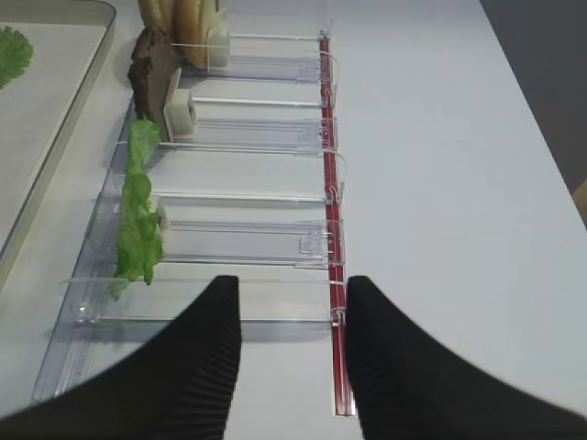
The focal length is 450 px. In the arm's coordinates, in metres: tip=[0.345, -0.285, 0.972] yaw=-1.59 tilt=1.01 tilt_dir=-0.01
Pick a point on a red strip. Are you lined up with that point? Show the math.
Red strip: pixel (343, 393)
Going straight down, the gripper lands at: (297, 426)
Gap right in the image ≈ 0.028 m
Gap up in the image ≈ 0.019 m
Image right, in the arm's axes = (cos(yaw), sin(yaw)) = (cos(-1.59), sin(-1.59)) = (-0.019, -1.000)
Image up, in the arm's axes = (-sin(yaw), cos(yaw)) = (1.000, -0.019)
Move = gap right × image right + gap up × image up = 0.028 × (-0.019, -1.000) + 0.019 × (1.000, -0.019) = (0.018, -0.028) m
Target = tip + move = (0.345, -0.285) + (0.018, -0.028) = (0.363, -0.313) m
Distance to move = √(0.018² + (-0.028)²) = 0.033 m
Lined up (within 0.02 m)? 0.033 ≥ 0.02, so no
